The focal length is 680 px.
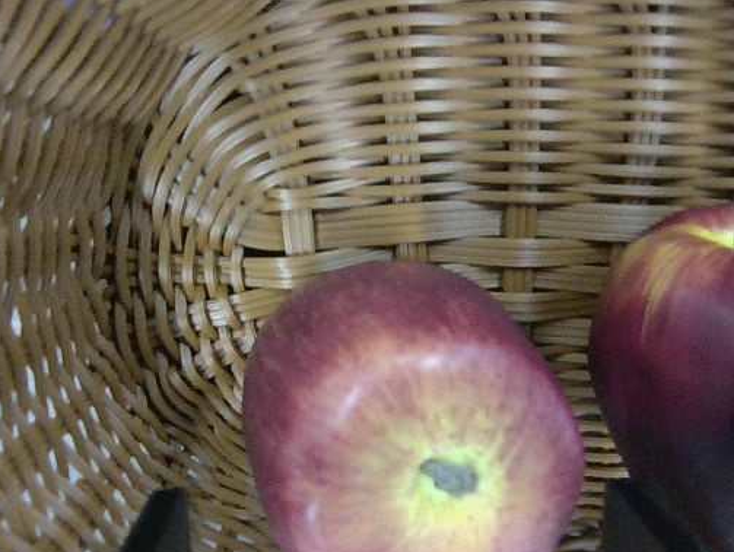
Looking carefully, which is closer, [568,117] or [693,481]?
[693,481]

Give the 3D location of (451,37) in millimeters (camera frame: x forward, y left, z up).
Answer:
(177, -22, 63)

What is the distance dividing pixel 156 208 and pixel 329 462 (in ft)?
0.281

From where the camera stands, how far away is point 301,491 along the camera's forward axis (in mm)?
142

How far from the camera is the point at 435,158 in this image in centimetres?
18.7

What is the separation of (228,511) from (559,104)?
14.9cm

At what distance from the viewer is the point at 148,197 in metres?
0.182

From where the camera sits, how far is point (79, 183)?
0.167 meters

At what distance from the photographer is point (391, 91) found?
7.00 inches

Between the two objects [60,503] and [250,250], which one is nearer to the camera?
[60,503]

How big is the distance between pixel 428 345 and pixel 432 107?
7.0 centimetres

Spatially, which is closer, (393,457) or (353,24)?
(393,457)

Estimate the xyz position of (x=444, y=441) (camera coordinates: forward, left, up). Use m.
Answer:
(0.140, -0.016, -0.034)

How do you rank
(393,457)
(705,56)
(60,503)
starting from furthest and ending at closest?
(705,56) > (60,503) > (393,457)

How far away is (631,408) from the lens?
168 mm

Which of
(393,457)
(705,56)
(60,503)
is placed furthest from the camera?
(705,56)

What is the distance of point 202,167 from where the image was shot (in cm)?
18.1

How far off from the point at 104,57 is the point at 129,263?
2.41 inches

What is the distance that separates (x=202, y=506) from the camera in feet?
0.647

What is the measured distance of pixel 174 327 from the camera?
19.4cm

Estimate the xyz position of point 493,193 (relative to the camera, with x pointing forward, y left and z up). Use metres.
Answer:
(0.188, -0.035, 0.023)

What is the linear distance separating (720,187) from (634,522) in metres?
0.109

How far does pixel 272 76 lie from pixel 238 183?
30 millimetres
